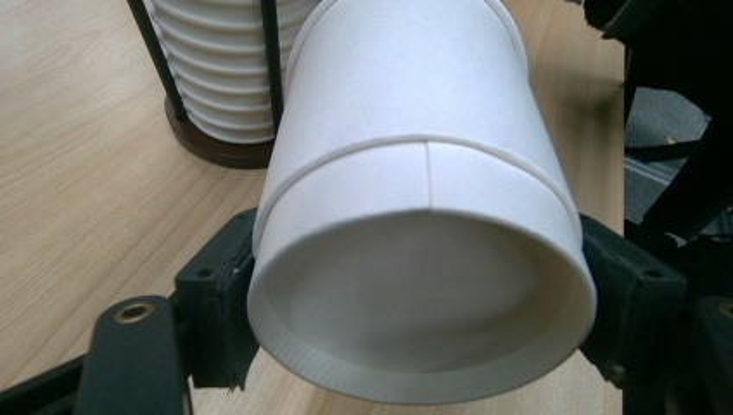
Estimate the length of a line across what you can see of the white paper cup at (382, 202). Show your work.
True size ≈ 5.7 cm
Edges: (261, 202), (571, 202)
Size in the image = 571 − 261 = 310 px
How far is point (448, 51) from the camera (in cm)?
7.6
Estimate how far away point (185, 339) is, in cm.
6.8
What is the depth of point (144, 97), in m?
0.254
